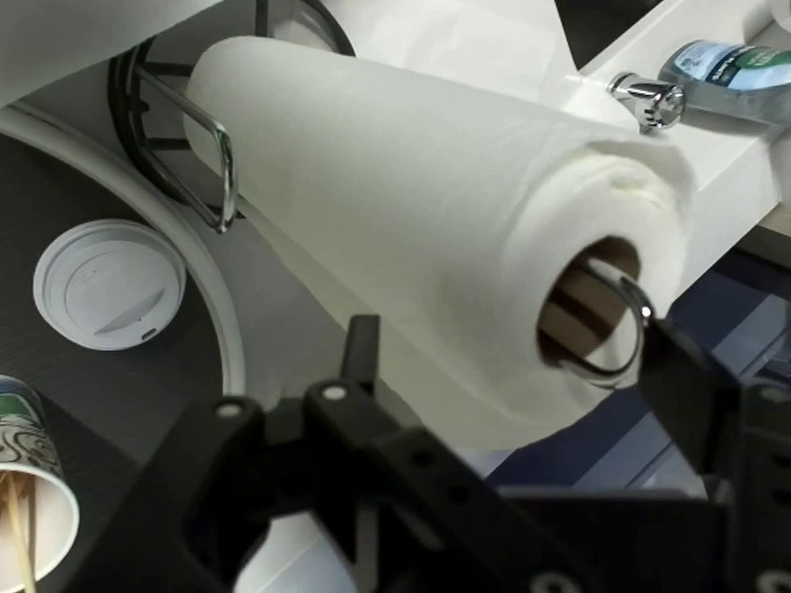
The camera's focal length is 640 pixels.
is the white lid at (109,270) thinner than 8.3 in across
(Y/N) Y
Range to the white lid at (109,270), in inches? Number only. 16.0
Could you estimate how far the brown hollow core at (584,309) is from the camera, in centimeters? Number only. 19.2
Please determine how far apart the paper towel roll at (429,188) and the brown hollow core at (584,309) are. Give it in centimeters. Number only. 6.0
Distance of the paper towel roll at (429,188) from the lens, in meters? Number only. 0.198
